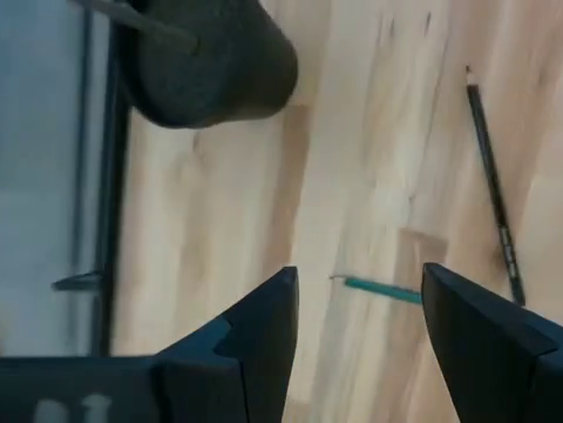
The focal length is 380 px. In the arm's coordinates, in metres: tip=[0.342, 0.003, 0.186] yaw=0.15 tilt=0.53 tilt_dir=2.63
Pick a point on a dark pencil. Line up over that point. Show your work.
Dark pencil: at (494, 187)
Spot straight below the gripper: (446, 230)
Error right in the picture ≈ 0.034 m
Error up in the picture ≈ 0.033 m
Picture right, in the arm's axes = (cos(yaw), sin(yaw)) = (cos(0.15), sin(0.15)) = (0.989, 0.149)
Picture up, in the arm's axes = (-sin(yaw), cos(yaw)) = (-0.149, 0.989)
Move = error right × picture right + error up × picture up = 0.034 × (0.989, 0.149) + 0.033 × (-0.149, 0.989) = (0.029, 0.038) m
Goal = tip + move = (0.342, 0.003) + (0.029, 0.038) = (0.371, 0.041) m
Distance to move = √(0.029² + 0.038²) = 0.048 m
Lined up before moving (within 0.02 m)? 0.048 ≥ 0.02, so no
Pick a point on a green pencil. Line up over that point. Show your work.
Green pencil: at (380, 288)
Spot straight below the gripper: (446, 230)
Error right in the picture ≈ -0.054 m
Error up in the picture ≈ -0.050 m
Picture right, in the arm's axes = (cos(yaw), sin(yaw)) = (cos(0.15), sin(0.15)) = (0.989, 0.149)
Picture up, in the arm's axes = (-sin(yaw), cos(yaw)) = (-0.149, 0.989)
Move = error right × picture right + error up × picture up = -0.054 × (0.989, 0.149) + (-0.050) × (-0.149, 0.989) = (-0.046, -0.057) m
Goal = tip + move = (0.342, 0.003) + (-0.046, -0.057) = (0.296, -0.054) m
Distance to move = √((-0.046)² + (-0.057)²) = 0.073 m
Lined up before moving (within 0.02 m)? 0.073 ≥ 0.02, so no
